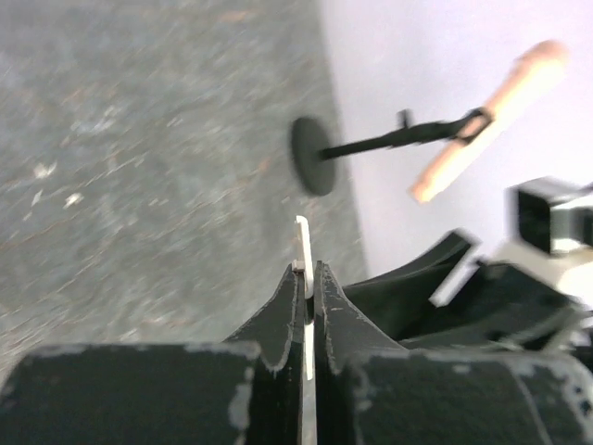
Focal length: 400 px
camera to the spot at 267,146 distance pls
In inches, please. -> The depth is 19.1in.
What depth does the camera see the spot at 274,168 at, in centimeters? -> It's roughly 49.2cm from the lens.
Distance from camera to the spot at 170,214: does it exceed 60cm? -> Nope
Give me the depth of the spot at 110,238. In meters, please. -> Roughly 0.290m.
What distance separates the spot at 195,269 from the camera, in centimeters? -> The depth is 35.7cm.
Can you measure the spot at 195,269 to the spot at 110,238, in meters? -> Close to 0.085m.
